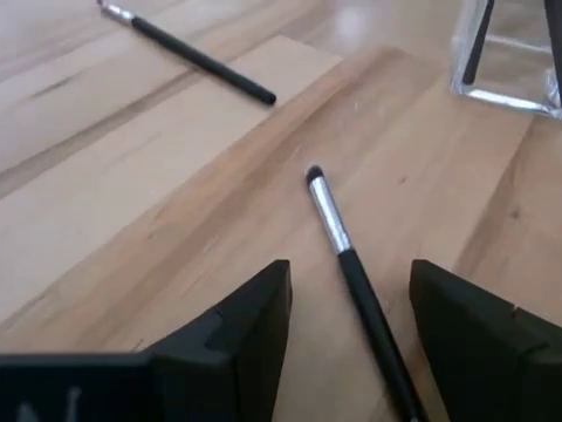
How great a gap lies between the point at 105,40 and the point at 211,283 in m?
0.157

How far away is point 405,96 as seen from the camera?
159 millimetres

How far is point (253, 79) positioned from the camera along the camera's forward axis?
17.2cm

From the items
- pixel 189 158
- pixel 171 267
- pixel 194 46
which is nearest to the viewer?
pixel 171 267

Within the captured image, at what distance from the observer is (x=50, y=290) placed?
111 mm

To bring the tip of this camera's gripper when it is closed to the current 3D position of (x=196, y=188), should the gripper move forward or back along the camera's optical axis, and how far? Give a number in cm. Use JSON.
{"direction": "forward", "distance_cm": 2.5}

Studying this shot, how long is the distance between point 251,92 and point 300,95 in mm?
21

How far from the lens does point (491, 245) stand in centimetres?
11.1

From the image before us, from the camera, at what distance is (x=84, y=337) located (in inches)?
3.98

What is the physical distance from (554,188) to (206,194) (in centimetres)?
12.1

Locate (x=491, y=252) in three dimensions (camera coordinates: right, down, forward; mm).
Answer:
(64, 13, 109)

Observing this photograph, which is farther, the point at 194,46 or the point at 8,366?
the point at 194,46

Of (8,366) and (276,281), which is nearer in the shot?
(8,366)

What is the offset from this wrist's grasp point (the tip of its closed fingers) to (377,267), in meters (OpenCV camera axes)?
(0.007, -0.004, 0.000)

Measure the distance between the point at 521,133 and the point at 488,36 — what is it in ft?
0.238

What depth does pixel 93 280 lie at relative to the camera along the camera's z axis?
0.111 meters

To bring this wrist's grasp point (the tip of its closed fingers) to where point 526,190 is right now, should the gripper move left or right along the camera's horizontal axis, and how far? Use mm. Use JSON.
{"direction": "right", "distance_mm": 65}

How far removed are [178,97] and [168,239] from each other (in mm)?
74

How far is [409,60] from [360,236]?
4.18 inches

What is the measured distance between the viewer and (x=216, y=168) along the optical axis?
0.138 metres

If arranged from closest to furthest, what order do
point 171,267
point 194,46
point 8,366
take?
point 8,366 < point 171,267 < point 194,46

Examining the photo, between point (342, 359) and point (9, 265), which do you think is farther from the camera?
point (9, 265)

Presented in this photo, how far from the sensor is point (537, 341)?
0.057 metres

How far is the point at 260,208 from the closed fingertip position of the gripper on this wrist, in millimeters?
39

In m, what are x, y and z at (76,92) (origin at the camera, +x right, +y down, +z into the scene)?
(-0.088, -0.051, 0.173)

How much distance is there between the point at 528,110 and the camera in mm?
149

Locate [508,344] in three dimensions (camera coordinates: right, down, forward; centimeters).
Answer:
(3.7, 2.2, 5.8)
